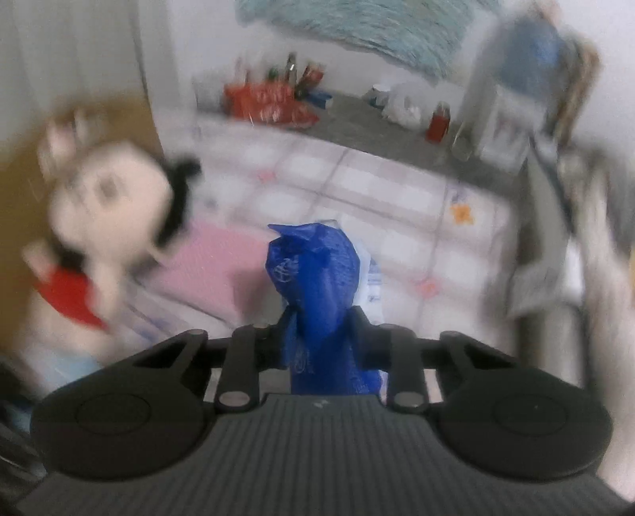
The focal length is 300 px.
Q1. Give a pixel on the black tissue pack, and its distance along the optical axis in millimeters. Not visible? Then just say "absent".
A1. absent

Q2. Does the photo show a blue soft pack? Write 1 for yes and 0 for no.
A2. 1

